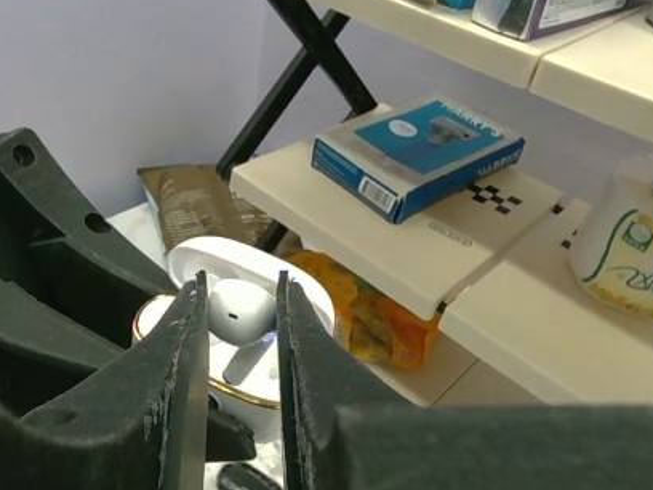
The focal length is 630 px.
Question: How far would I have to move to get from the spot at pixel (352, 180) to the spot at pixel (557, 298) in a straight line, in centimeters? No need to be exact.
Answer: 20 cm

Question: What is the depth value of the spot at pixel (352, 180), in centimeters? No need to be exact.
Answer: 58 cm

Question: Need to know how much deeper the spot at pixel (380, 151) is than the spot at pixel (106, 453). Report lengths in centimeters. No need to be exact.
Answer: 53 cm

